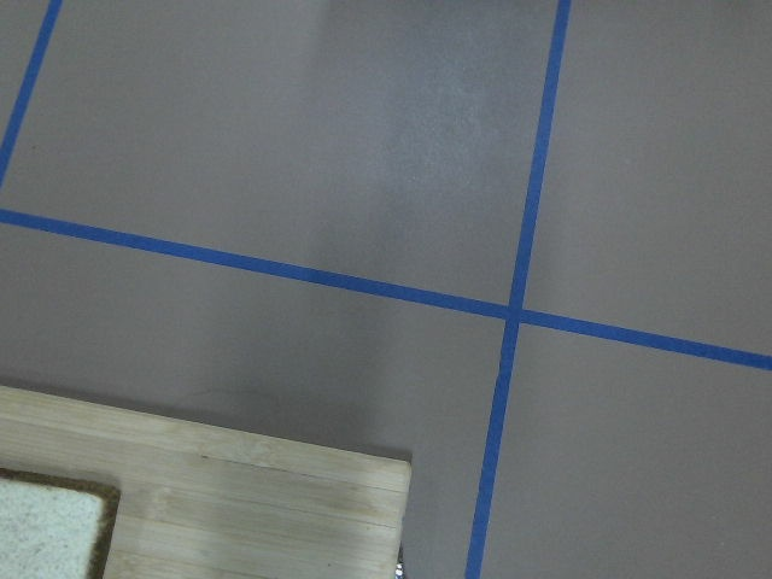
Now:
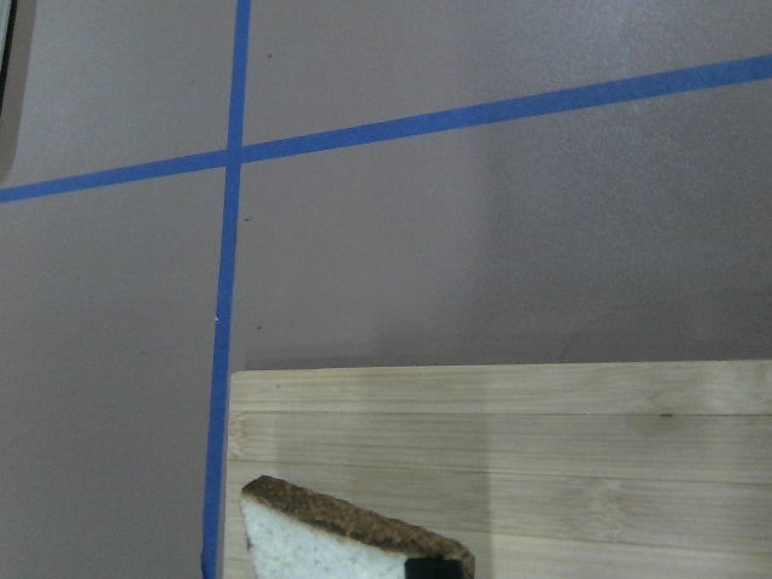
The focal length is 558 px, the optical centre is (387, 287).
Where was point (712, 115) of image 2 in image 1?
[288, 293]
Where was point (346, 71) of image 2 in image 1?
[88, 183]
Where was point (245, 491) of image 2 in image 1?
out of view
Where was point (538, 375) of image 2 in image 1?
[145, 422]
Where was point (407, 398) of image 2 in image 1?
[63, 421]
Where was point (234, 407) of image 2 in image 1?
out of view
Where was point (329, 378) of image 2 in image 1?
[15, 397]
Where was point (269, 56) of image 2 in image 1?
[34, 147]
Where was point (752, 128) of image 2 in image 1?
[304, 307]
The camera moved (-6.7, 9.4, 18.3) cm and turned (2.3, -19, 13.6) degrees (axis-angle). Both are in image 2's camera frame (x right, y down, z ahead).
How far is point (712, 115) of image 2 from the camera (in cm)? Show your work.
In image 1: (288, 293)
Lens distortion: small
Without the rotation = (288, 293) rotated by (-2.3, 19, -13.6) degrees = (480, 316)
Disparity in x = 480 - 712 = -232 px
Pixels from centre = 480 - 387 = 93 px
Depth = (focal length * move right - pixels from centre * move ahead) / disparity = (558 * (-6.7) - 93 * 18.3) / (-232) = (-3738.6 - 1701.9) / (-232) = -5440.5 / (-232) = 23.5 cm
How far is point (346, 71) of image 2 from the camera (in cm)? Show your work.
In image 1: (88, 183)
Lens distortion: small
Without the rotation = (88, 183) rotated by (-2.3, 19, -13.6) degrees = (285, 260)
Disparity in y = 260 - 71 = 189 px
Pixels from centre = 260 - 287 = -27 px
Depth = (focal length * move down - pixels from centre * move ahead) / disparity = (558 * 9.4 - (-27) * 18.3) / 189 = (5245.2 - (-494.1)) / 189 = 5739.3 / 189 = 30.4 cm
